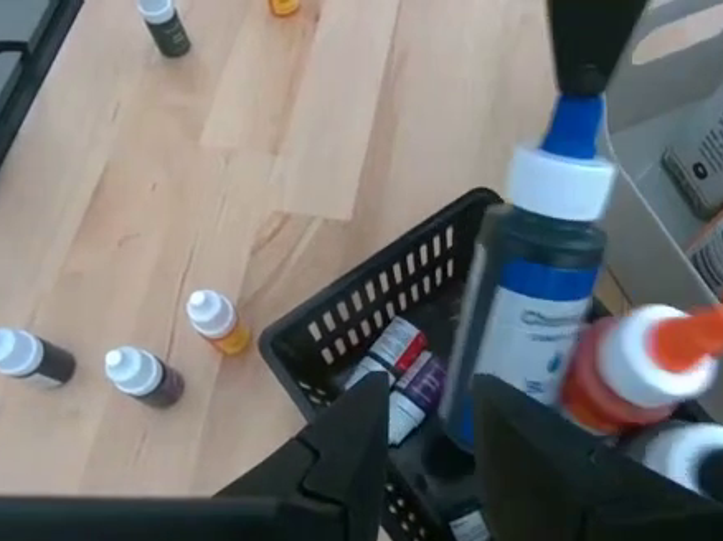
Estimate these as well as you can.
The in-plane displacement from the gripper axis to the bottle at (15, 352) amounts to 16 centimeters left and 4 centimeters down.
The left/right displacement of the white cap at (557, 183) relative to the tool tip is 3 centimeters right.
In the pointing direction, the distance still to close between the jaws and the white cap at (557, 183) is 4 centimeters.
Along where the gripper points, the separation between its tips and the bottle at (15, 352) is 10 centimeters.
